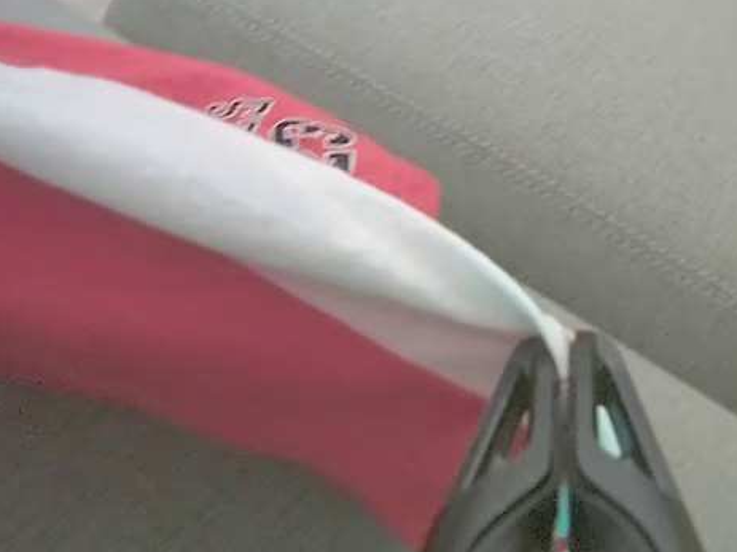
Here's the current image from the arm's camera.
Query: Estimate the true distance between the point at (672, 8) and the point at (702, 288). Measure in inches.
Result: Just about 10.9 inches.
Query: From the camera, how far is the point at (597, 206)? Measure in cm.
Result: It's about 43.1 centimeters away.
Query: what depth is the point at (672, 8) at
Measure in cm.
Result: 57.5 centimeters, roughly.
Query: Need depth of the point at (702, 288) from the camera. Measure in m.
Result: The camera is 0.408 meters from the point at (702, 288).
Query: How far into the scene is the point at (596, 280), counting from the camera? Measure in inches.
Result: About 16.9 inches.
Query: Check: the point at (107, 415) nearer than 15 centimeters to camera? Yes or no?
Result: No.
